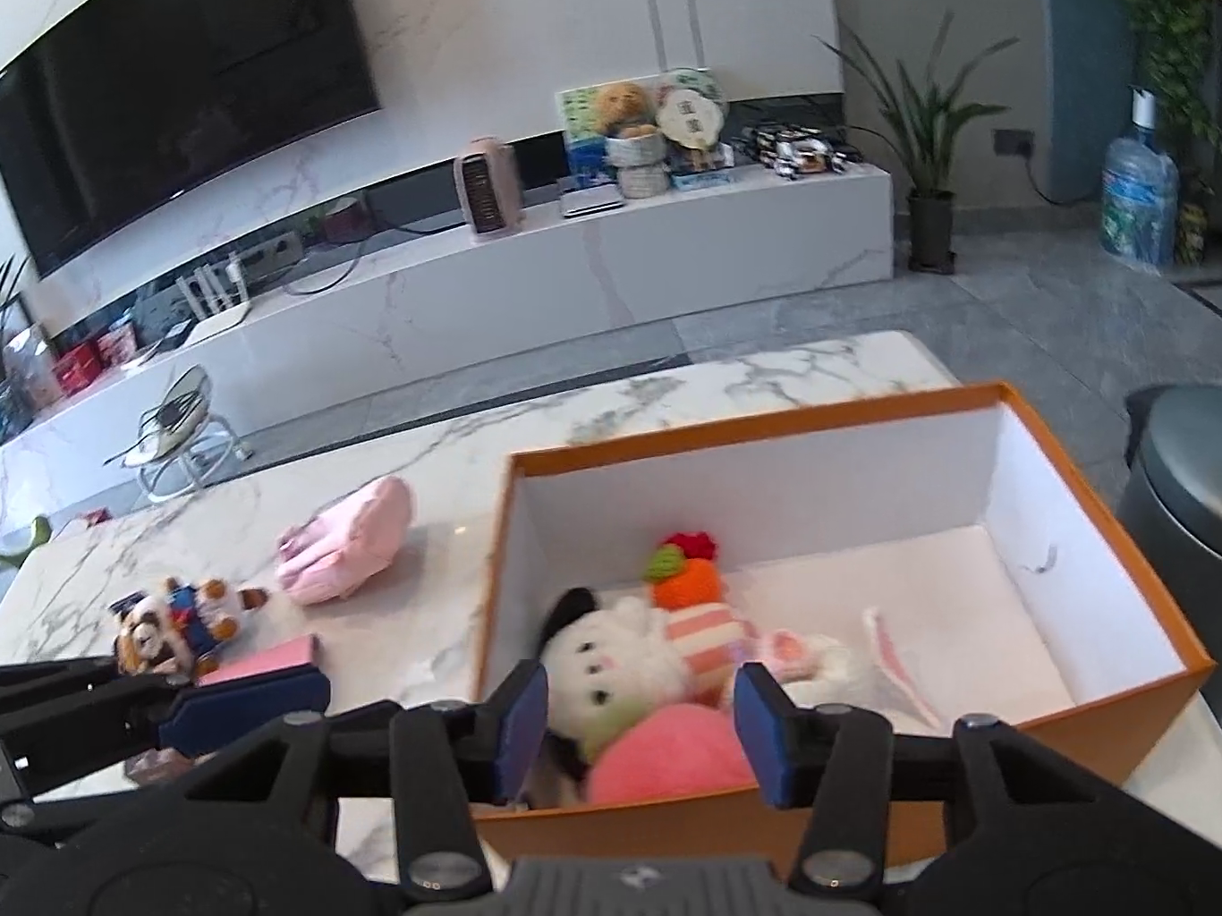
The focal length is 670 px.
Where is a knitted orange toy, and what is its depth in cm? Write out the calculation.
Location: (682, 575)
Edge pixels: (644, 576), (716, 566)
Size in the image = √((716 − 644)² + (576 − 566)²) = 73 px
Physical size ≈ 4.1 cm
Distance = focal length × physical size ÷ size in the image = 670 × 4.1 ÷ 73 = 37.6 cm
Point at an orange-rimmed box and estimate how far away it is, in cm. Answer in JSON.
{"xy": [940, 510], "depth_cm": 40.5}
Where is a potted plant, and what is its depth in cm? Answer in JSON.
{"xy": [925, 118], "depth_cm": 140.2}
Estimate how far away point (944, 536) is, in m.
0.414
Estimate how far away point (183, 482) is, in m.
1.425
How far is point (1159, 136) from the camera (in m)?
1.389
